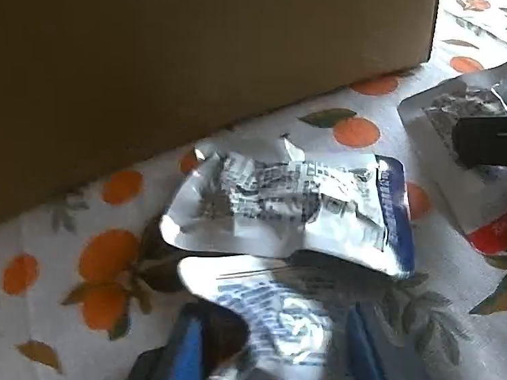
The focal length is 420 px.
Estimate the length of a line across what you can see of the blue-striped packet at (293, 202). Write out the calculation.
True size ≈ 8.3 cm
Edges: (178, 189), (406, 216)
Size in the image = √((406 - 178)² + (216 - 189)²) = 230 px
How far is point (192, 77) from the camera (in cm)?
16.3
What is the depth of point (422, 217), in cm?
15.4
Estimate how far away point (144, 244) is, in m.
0.16
